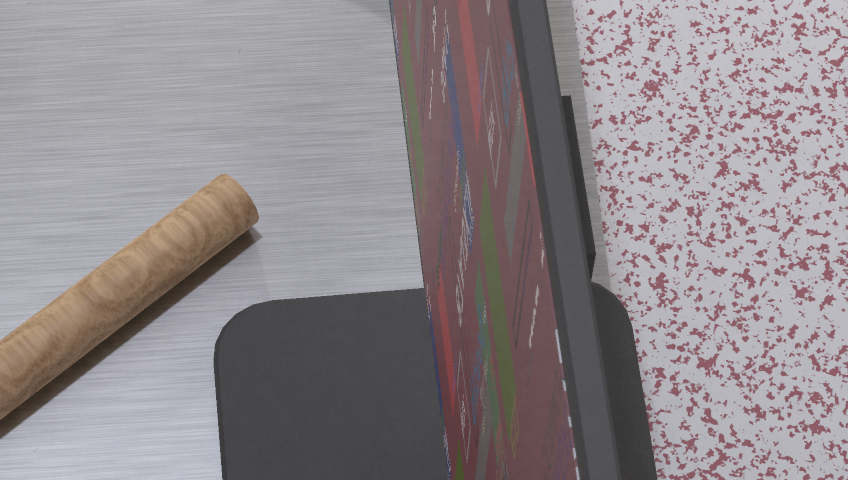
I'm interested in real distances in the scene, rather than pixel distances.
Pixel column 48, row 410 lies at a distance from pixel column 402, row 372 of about 14 centimeters.
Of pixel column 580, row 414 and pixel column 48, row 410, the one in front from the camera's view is pixel column 580, row 414.
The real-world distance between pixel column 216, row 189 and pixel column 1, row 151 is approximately 10 centimeters.
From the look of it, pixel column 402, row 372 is 104 centimeters from the camera.
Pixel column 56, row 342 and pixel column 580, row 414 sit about 49 centimeters from each other.
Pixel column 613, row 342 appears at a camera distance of 105 centimeters.
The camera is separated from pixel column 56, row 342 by 103 centimeters.
